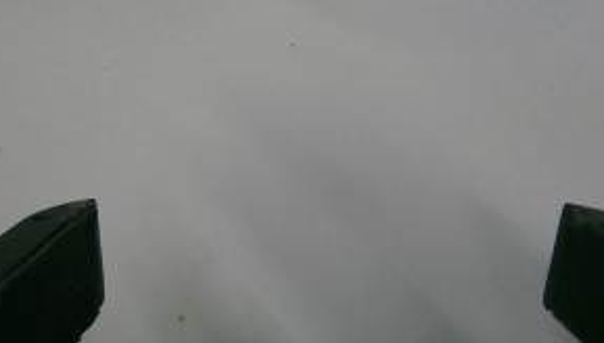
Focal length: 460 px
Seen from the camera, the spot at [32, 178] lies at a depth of 151 mm.
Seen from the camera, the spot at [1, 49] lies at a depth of 195 mm.
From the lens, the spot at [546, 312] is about 118 mm away.
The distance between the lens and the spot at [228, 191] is 144 mm.
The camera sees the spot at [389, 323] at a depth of 118 mm.
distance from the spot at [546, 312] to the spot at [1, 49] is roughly 229 mm
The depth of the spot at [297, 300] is 123 mm.
